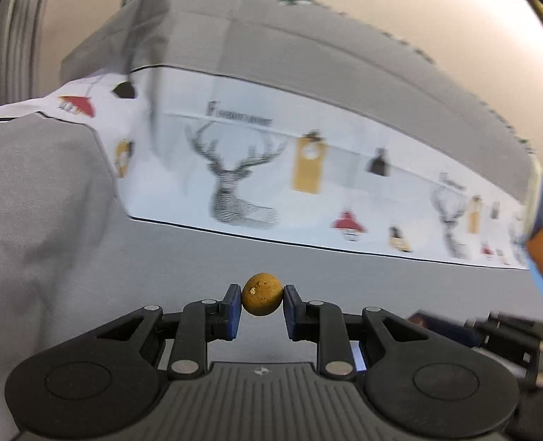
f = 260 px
1. In the actual world, the grey sofa seat at (165,259) is how far from the small round yellow-brown fruit at (262,294)?
Approximately 0.242 m
2. please estimate depth for pixel (154,72)
Approximately 0.405 m
3. Which would the camera see as farther away: the small round yellow-brown fruit at (262,294) or the grey sofa seat at (165,259)?
The grey sofa seat
4. Judge whether pixel (449,123) lies more than 0.25 m away from the camera.
Yes
5. Estimate how far from the lens pixel (43,189) is.
Approximately 0.176 m
6. Is pixel (241,83) farther from the camera than pixel (59,155), or is it the other way around?
Pixel (241,83)
